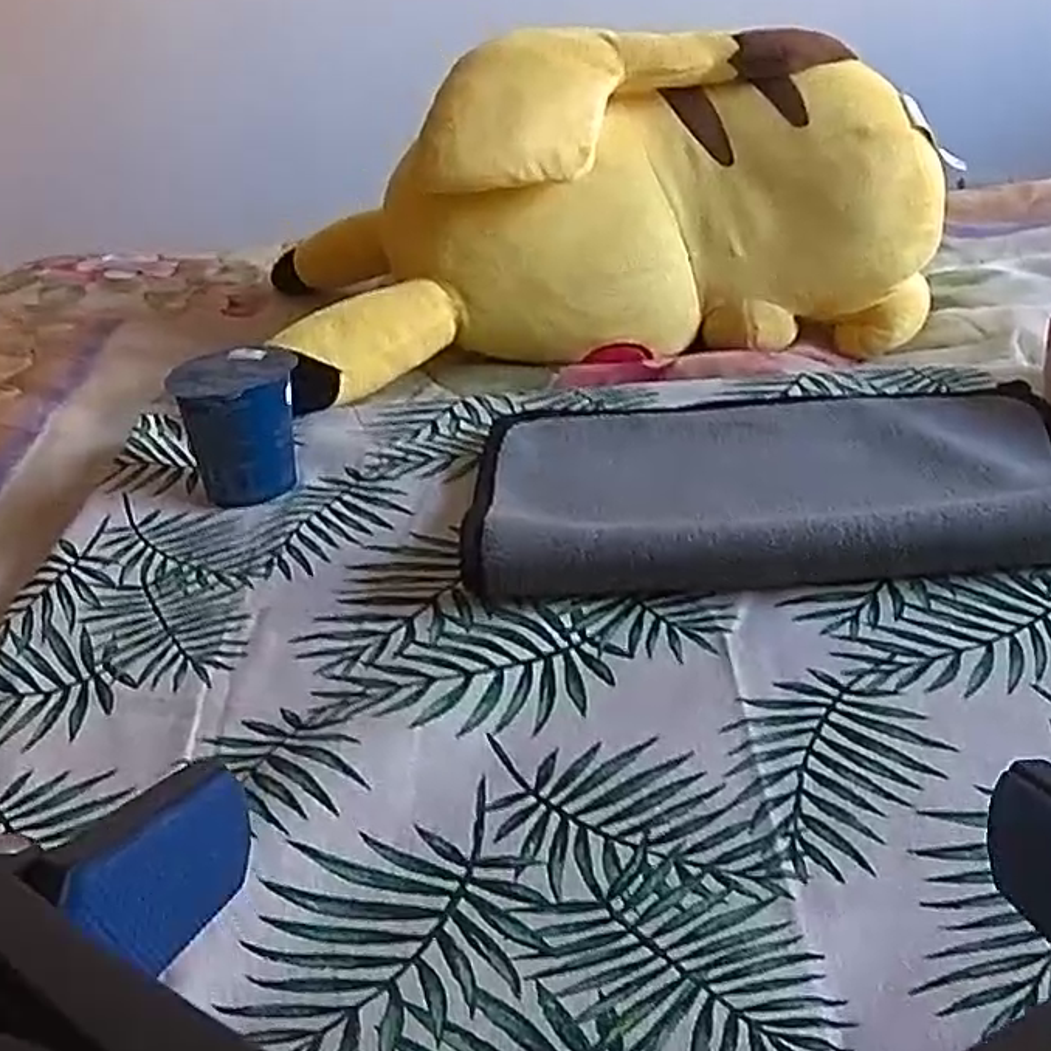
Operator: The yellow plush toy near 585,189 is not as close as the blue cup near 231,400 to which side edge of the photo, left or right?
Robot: left
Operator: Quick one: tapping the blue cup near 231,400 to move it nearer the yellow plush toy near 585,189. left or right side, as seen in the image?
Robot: left
